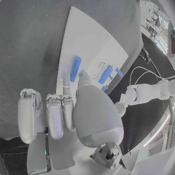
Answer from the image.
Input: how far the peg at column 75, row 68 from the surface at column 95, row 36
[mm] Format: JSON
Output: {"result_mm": 73}
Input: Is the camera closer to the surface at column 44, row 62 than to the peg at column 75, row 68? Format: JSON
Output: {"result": true}
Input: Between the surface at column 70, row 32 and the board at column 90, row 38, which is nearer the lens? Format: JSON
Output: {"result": "surface at column 70, row 32"}
